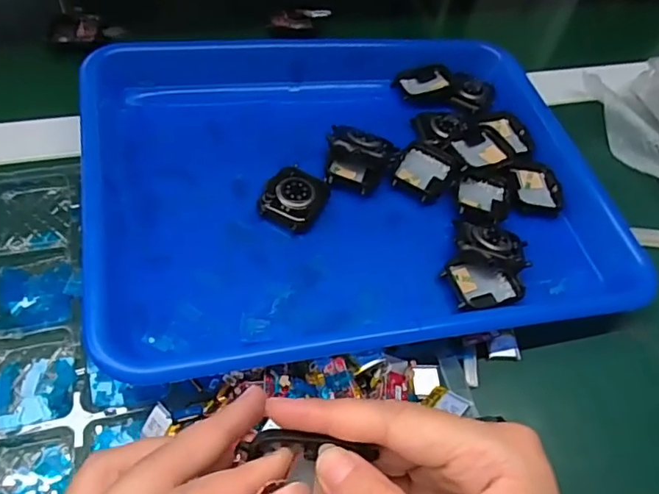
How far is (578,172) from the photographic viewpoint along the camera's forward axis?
0.385 metres

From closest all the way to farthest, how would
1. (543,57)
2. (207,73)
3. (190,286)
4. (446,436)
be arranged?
(446,436)
(190,286)
(207,73)
(543,57)

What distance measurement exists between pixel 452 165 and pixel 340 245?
104 mm

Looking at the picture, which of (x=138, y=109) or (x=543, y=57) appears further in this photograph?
(x=543, y=57)

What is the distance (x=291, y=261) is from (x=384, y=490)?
0.169 m

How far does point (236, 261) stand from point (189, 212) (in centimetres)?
4.3

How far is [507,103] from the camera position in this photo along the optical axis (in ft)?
1.419

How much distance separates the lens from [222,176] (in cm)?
34.3

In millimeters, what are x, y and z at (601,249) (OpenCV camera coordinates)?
(175, 2, 363)

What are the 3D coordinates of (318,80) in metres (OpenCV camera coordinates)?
(-0.009, -0.129, 0.423)

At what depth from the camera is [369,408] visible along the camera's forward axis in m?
0.184

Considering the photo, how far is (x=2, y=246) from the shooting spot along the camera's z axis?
0.310 m

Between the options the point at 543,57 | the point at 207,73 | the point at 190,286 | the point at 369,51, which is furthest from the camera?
the point at 543,57

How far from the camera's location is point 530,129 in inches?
16.41

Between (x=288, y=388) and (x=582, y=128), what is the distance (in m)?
0.327

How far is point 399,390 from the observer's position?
0.929 ft

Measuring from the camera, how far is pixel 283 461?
181mm

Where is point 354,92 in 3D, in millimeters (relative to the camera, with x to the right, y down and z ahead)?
(19, -121, 427)

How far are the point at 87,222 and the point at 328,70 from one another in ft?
0.747

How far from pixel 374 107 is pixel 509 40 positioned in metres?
1.603

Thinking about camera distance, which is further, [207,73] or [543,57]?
[543,57]

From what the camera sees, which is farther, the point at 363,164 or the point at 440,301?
the point at 363,164

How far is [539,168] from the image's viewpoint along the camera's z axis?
401mm
